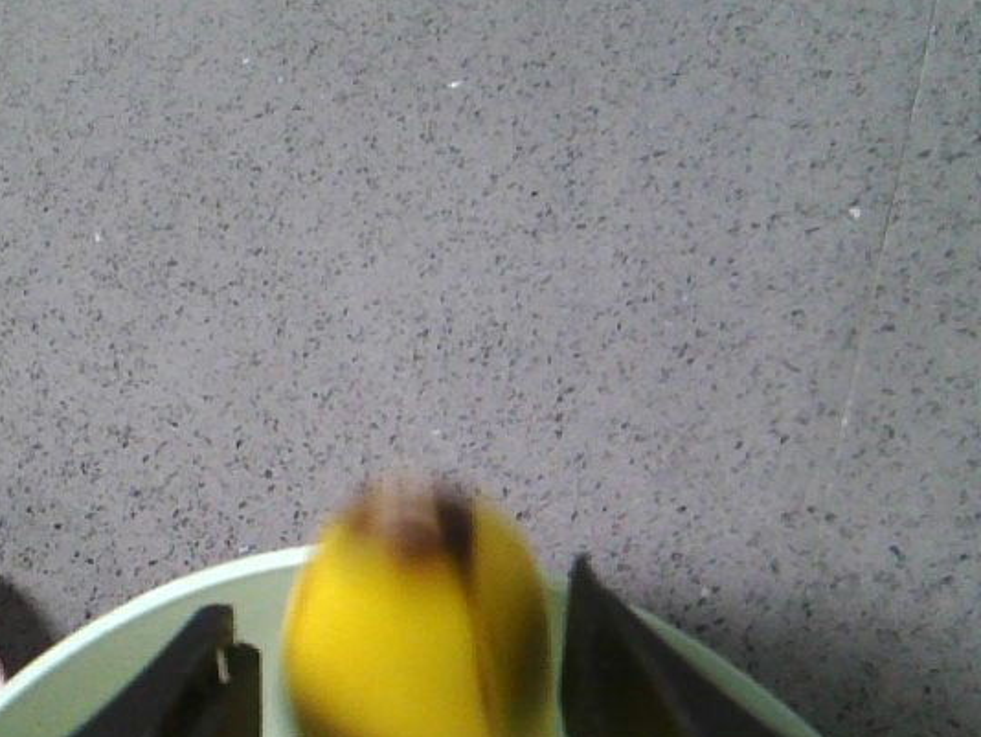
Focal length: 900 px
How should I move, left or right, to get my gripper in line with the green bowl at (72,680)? Left
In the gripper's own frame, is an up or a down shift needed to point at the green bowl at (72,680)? Down
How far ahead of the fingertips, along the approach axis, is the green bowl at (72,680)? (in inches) 1.7 in
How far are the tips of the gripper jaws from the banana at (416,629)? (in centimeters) 1.6 cm
